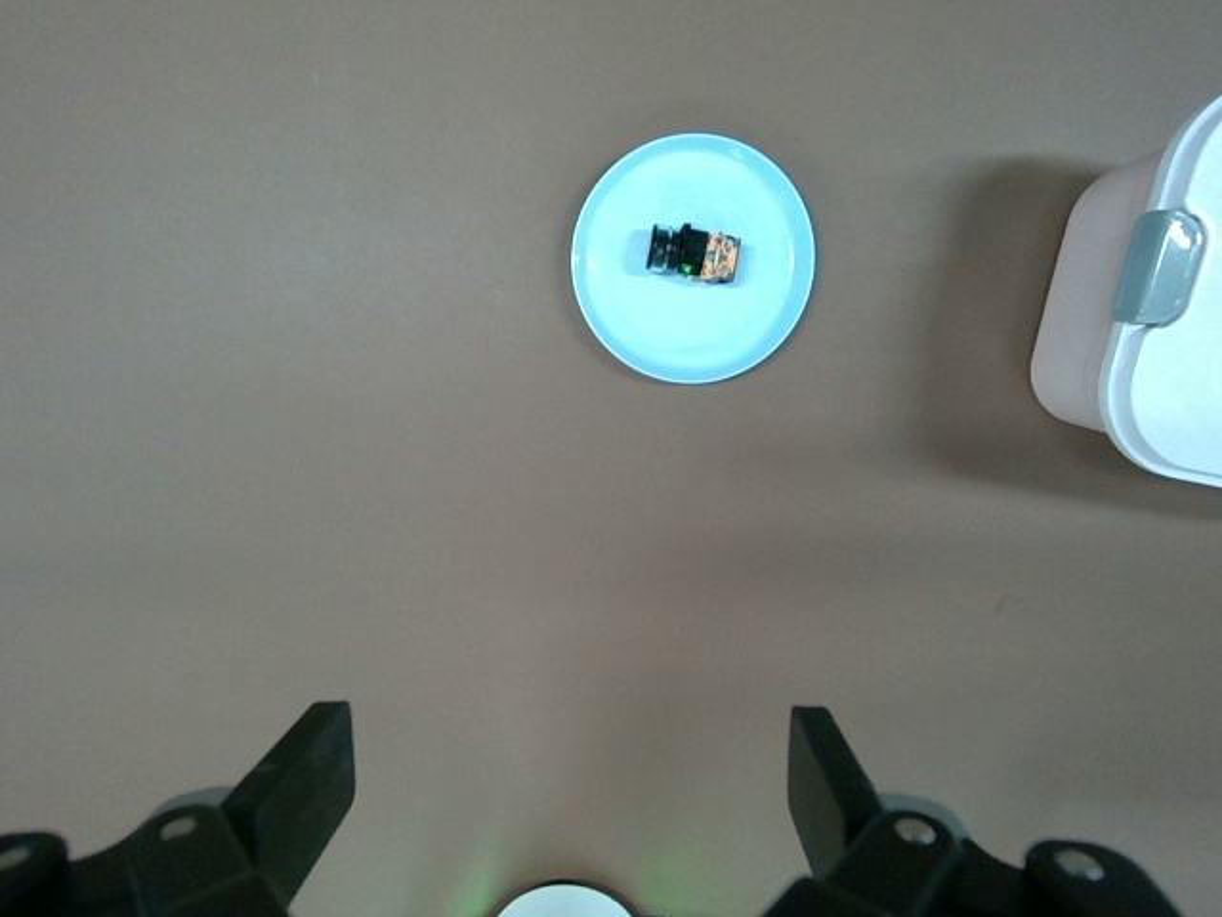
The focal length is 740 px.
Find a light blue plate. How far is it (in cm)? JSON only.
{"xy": [680, 329], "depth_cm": 58.6}
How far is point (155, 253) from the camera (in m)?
0.581
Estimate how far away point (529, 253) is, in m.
0.581
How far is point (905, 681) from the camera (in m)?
0.647
